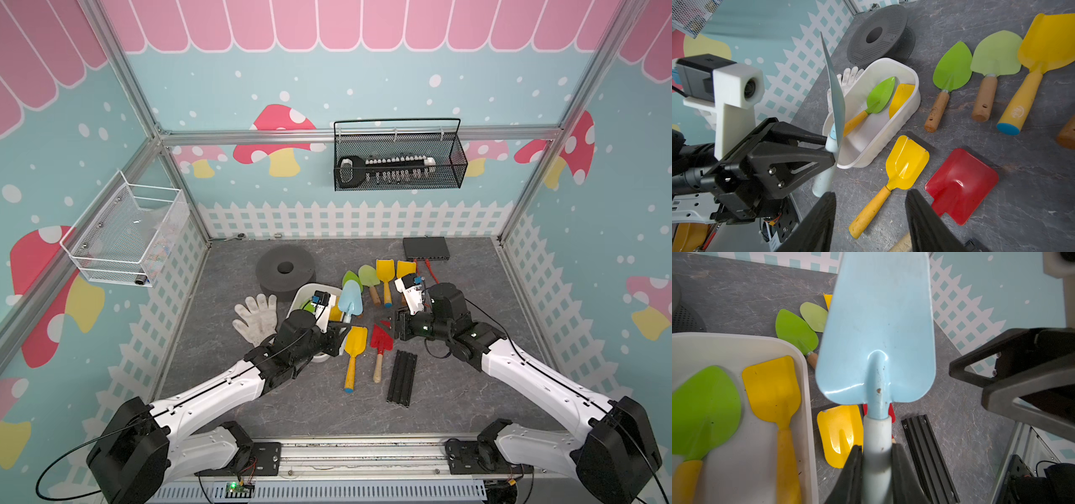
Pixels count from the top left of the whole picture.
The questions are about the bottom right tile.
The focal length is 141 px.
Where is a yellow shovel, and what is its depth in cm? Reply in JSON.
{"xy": [773, 387], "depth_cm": 21.6}
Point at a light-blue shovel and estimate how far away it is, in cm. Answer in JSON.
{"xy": [876, 328], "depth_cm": 7.8}
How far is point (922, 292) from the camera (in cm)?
7.8
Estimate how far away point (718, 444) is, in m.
0.171
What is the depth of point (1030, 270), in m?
0.446
